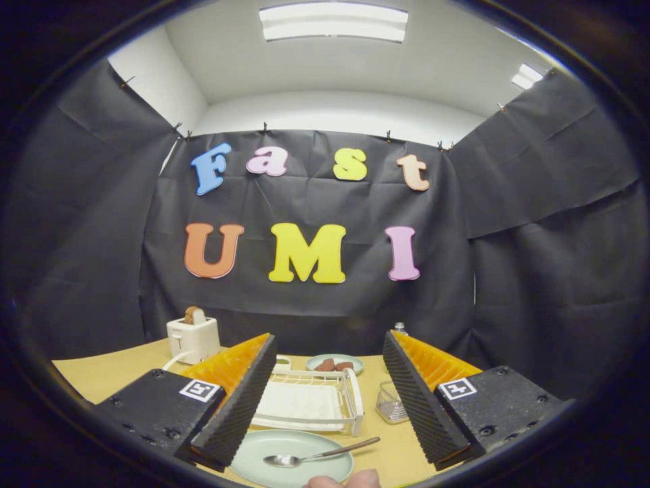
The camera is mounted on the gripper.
Along the viewing direction, how far away is the white toaster near (193, 337) (cm)?
Answer:
~52.4 cm
Along the viewing direction, how far away is the spot at (239, 215) (cm)?
Answer:
~102.2 cm
Along the viewing direction, how far away is the white dish rack near (314, 403) (cm)?
Answer:
~37.8 cm
Along the viewing direction, how far away is the spot at (329, 149) (cm)?
Answer:
~118.9 cm
